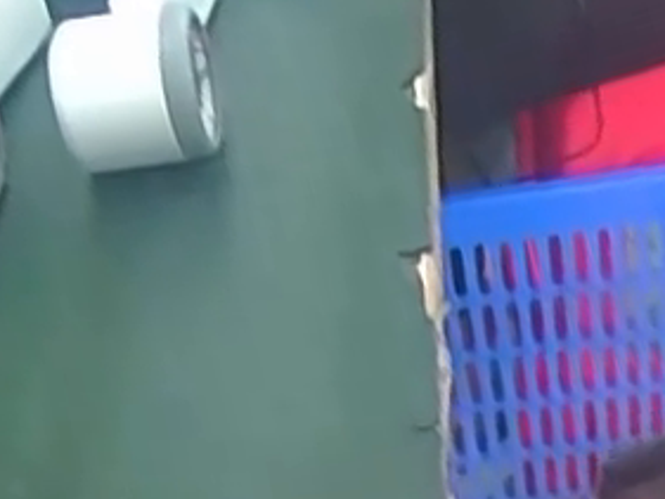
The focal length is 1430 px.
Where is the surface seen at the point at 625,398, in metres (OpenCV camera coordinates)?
(0.247, 0.125, 1.191)

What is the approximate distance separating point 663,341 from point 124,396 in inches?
30.27

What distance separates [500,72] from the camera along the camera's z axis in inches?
42.13

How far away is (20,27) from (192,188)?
13.0 centimetres

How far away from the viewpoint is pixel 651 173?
1068mm

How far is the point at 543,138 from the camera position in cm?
109.3

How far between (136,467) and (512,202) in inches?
26.23

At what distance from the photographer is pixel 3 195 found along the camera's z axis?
0.571 m

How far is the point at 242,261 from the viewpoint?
0.530 meters

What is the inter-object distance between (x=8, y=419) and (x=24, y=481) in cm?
2.9

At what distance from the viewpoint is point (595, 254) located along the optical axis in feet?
3.648

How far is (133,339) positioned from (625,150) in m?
0.695

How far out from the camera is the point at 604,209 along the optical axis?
1.083 m

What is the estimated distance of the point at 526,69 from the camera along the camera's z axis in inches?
42.38

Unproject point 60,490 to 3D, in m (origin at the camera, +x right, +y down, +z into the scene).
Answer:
(-0.084, 0.074, 0.441)

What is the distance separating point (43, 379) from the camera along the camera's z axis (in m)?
0.477

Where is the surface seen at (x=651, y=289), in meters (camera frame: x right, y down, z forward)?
(0.255, 0.032, 1.135)
